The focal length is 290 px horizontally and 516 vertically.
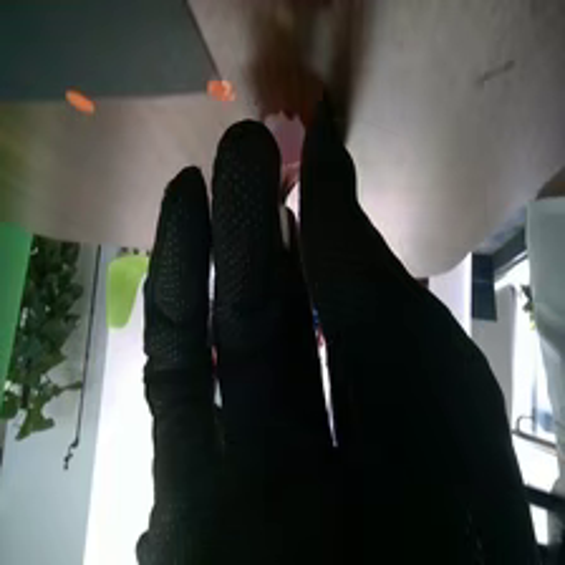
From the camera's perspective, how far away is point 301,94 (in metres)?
0.142

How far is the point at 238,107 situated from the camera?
15.6cm

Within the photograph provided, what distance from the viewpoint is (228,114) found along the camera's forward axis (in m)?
0.162

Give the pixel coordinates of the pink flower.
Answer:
[288, 137]

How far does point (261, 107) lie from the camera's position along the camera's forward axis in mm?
153
